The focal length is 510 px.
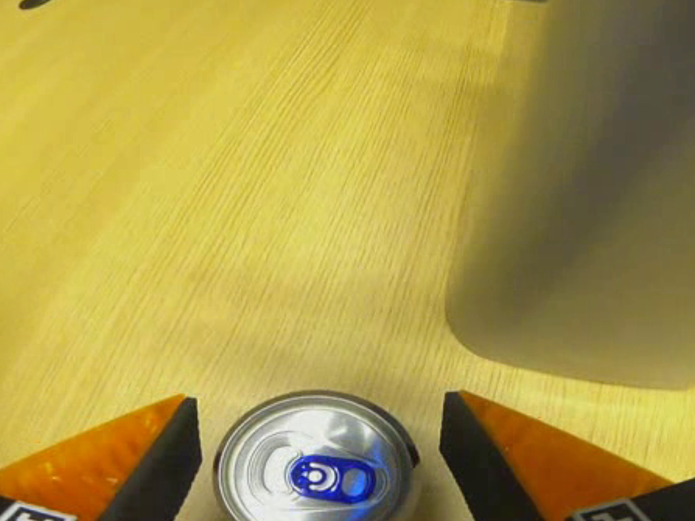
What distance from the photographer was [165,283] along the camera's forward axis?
25.7 centimetres

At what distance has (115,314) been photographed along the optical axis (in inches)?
9.73

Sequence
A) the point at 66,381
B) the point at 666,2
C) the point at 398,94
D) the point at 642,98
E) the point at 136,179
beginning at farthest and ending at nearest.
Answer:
the point at 398,94, the point at 136,179, the point at 66,381, the point at 642,98, the point at 666,2

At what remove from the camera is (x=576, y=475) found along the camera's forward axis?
0.342 feet

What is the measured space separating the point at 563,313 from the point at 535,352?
1.71 inches

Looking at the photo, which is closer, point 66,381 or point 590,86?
point 590,86

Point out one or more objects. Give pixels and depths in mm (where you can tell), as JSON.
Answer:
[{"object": "pop can", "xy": [316, 475]}, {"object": "table", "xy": [129, 168], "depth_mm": 296}]

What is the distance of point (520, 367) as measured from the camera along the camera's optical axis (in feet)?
0.779

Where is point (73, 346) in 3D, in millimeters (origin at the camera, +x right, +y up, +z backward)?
(-145, -57, -237)

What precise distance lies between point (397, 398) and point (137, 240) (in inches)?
6.84

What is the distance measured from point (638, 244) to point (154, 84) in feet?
1.132

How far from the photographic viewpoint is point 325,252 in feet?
0.884

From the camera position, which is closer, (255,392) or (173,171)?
(255,392)

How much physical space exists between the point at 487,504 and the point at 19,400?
237 millimetres

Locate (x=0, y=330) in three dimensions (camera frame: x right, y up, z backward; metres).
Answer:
(-0.200, -0.054, -0.237)

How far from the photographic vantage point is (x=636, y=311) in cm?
16.4

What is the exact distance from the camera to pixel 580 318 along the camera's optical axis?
0.586 ft

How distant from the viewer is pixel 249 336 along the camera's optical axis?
0.804 ft
